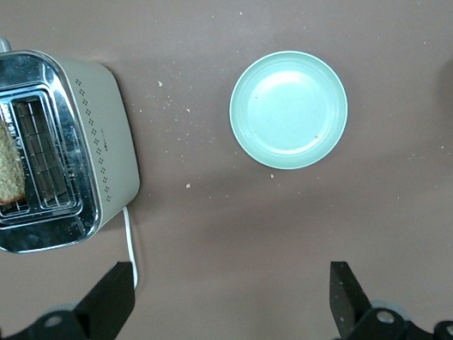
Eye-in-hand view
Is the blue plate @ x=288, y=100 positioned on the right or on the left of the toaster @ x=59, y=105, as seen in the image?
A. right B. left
A. right

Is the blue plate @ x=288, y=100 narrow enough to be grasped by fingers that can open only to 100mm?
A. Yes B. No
B. No

